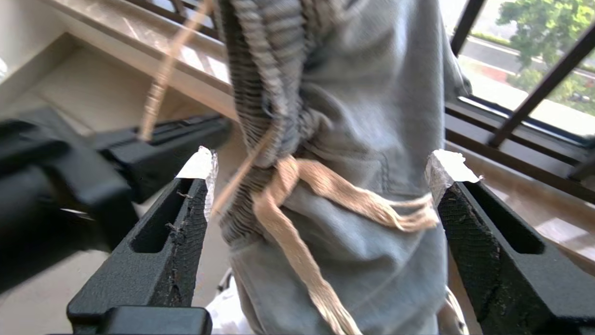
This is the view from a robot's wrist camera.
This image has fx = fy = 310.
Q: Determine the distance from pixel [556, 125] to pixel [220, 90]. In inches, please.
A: 27.5 inches
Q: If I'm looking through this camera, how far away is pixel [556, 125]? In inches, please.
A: 20.3 inches
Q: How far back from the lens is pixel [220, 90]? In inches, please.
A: 31.3 inches
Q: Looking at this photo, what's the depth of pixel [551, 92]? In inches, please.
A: 16.2 inches
